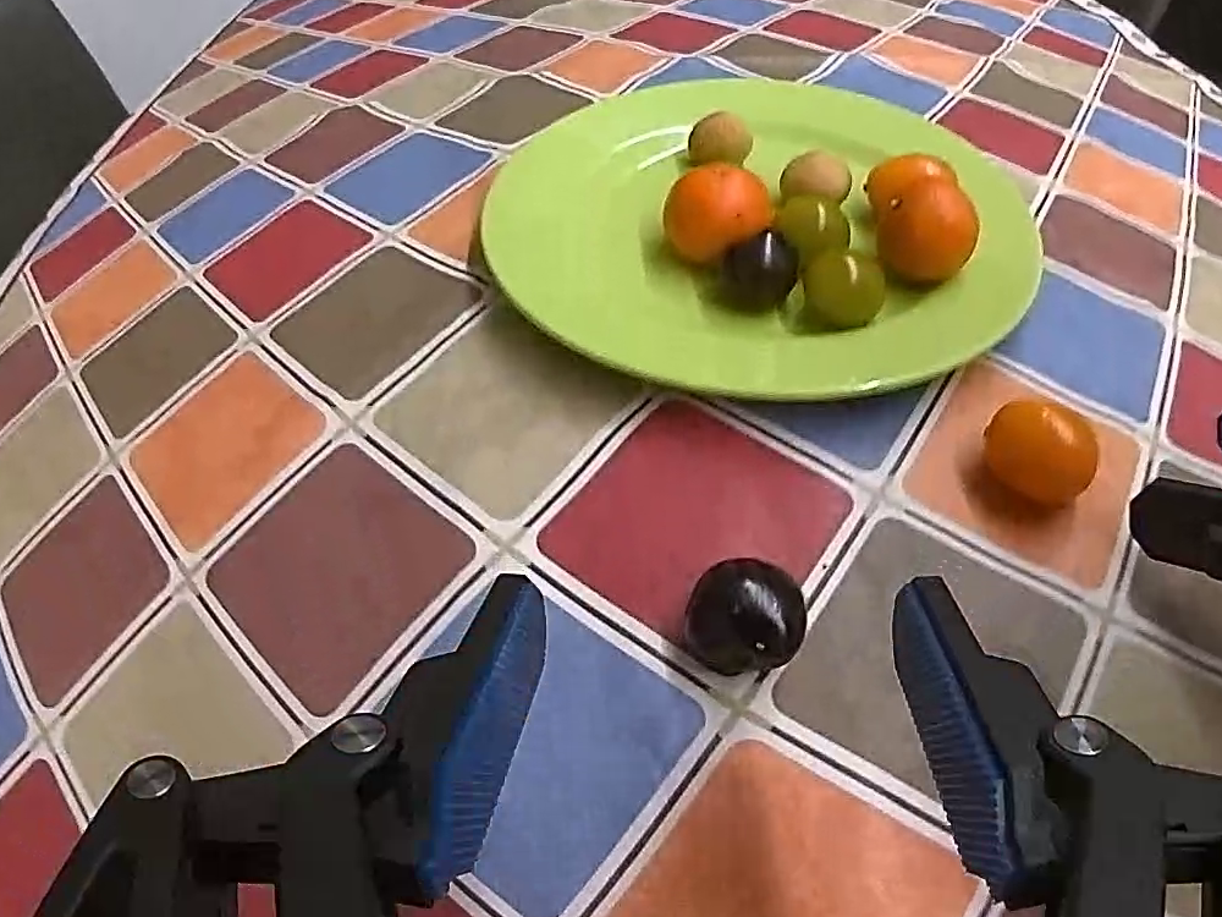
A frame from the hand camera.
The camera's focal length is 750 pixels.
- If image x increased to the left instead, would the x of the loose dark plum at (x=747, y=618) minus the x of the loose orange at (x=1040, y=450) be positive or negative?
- Positive
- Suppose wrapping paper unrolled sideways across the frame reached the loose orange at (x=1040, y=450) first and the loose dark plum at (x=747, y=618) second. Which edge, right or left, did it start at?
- Right
